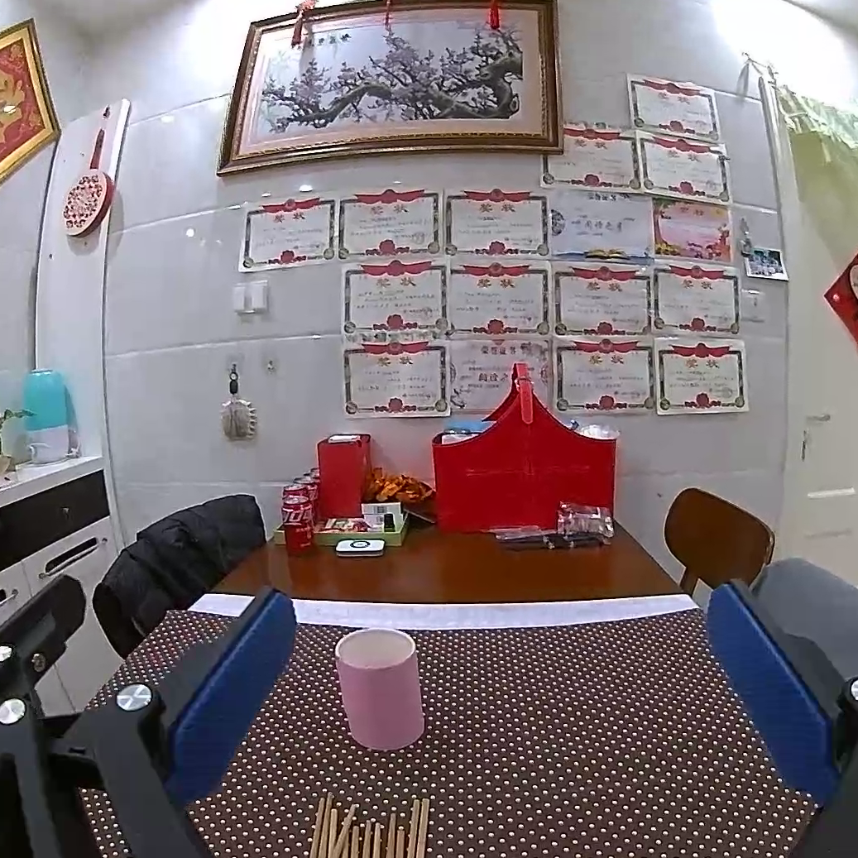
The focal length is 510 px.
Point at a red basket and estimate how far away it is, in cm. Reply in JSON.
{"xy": [511, 475], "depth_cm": 112.7}
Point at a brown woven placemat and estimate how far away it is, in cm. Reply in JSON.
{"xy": [613, 815], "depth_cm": 35.5}
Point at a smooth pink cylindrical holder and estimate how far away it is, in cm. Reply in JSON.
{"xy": [374, 662], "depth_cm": 45.3}
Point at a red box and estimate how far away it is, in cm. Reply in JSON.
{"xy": [342, 460], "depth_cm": 116.9}
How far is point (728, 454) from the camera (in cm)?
136.4
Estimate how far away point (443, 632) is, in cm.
70.0
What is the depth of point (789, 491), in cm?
141.0
